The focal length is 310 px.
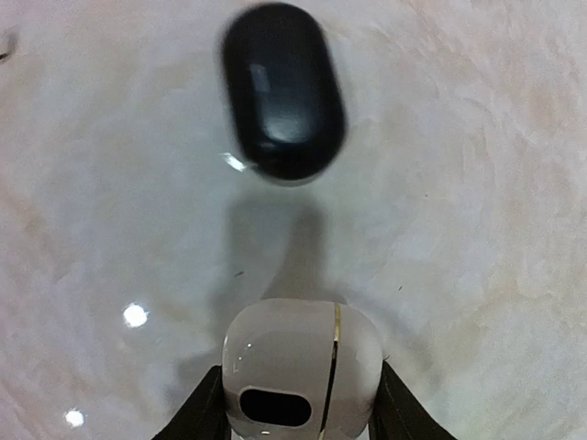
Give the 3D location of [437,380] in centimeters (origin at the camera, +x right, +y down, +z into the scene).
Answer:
(7.6, 8.7, 14.0)

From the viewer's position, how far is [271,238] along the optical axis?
12.6 cm

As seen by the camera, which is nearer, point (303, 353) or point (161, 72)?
point (303, 353)

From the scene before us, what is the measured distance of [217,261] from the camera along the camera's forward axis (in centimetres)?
12.4

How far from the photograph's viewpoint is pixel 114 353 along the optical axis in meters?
0.121

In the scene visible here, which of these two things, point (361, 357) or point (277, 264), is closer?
point (361, 357)

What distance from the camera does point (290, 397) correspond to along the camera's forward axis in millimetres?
71

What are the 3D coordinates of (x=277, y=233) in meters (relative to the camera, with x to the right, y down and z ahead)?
(-0.007, 0.006, 0.126)

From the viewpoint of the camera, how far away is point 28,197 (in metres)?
0.112

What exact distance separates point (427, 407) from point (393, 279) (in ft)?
0.274

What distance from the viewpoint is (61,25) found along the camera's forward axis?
107 millimetres

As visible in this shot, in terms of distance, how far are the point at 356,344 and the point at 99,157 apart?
12.3 centimetres

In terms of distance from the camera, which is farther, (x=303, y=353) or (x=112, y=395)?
(x=112, y=395)

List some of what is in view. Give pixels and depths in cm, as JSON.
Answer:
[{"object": "white charging case", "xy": [303, 368], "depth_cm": 7.2}, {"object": "black case", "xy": [282, 90], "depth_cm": 10.0}]

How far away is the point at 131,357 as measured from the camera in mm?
122

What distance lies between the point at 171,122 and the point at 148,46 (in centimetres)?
4.0

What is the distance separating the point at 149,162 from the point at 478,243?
0.156 metres

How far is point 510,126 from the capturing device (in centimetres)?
13.5
